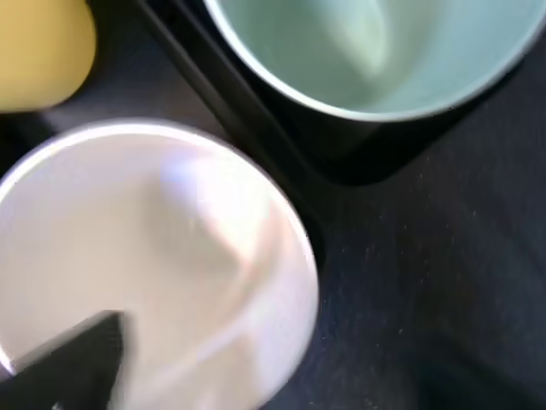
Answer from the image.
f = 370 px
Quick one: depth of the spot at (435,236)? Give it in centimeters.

17.4cm.

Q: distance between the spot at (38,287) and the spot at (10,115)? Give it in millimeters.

93mm.

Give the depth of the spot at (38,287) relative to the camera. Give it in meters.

0.107m.

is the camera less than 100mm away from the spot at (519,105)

Nope.

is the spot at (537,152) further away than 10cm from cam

Yep.

